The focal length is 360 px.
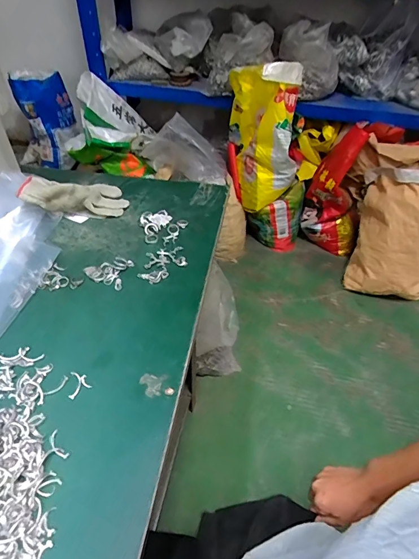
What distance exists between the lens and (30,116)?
1.97 m

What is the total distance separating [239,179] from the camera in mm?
1617

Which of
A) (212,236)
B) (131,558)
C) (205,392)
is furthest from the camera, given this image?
(205,392)

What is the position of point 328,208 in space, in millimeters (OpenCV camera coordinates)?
(525, -315, 1596)

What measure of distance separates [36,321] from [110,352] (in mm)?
123

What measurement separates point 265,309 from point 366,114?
3.093 ft

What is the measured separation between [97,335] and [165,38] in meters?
1.66

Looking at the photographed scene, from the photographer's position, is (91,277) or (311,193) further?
(311,193)

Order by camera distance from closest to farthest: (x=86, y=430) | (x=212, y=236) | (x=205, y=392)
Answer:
(x=86, y=430) → (x=212, y=236) → (x=205, y=392)

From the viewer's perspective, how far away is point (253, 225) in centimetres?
170.2

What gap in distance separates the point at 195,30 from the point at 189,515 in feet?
6.27

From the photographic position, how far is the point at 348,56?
1.59 m

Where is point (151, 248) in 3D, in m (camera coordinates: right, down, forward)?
(-0.102, -0.054, 0.638)

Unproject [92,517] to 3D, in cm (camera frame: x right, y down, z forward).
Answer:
(-11.8, 24.1, 36.6)

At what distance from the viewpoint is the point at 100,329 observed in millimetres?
522

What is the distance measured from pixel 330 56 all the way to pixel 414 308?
1.16 metres

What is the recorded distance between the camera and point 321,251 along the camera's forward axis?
1743 millimetres

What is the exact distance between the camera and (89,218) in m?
0.70

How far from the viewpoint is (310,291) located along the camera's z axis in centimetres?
157.2

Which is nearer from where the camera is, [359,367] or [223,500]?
[223,500]

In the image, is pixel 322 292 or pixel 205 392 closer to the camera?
pixel 205 392

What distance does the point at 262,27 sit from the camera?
1.49 meters

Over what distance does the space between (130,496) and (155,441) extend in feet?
0.19
